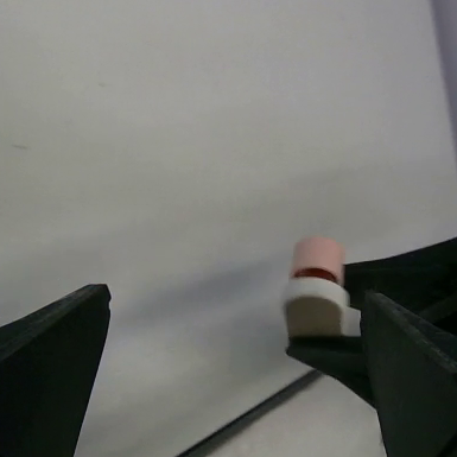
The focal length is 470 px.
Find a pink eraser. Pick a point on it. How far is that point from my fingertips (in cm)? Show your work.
Where the fingertips would meet: pixel (231, 298), depth ≈ 14.9 cm
Pink eraser: pixel (317, 254), depth ≈ 19.3 cm
Forward = object depth - fingertip depth = 19.3 - 14.9 = 4.4 cm
Right of the fingertips ≈ 3.4 cm
Down from the fingertips ≈ -1.3 cm
Distance = sqrt(forward^2 + right^2 + down^2) = sqrt(4.4^2 + 3.4^2 + (-1.3)^2) = 5.7 cm
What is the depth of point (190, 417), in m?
0.365
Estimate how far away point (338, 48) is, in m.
0.545
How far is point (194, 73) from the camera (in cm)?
39.3
